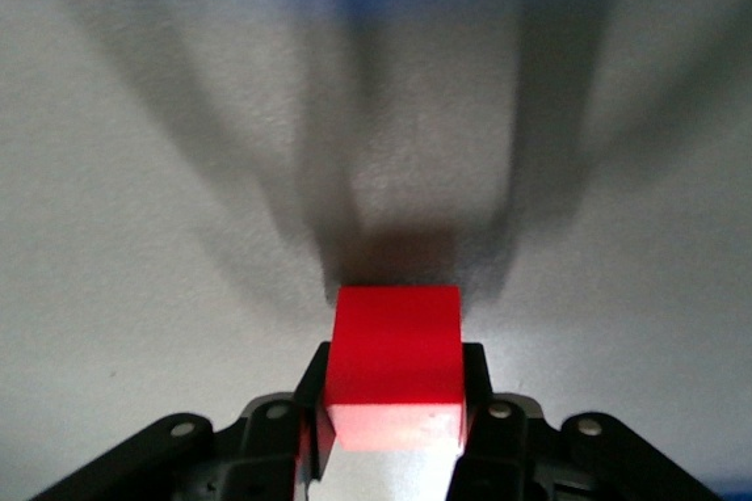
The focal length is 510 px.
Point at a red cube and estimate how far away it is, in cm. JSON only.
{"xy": [395, 366], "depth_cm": 12.9}
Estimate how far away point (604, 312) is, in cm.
16.6
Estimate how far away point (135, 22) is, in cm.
8.5
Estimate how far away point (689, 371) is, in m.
0.206
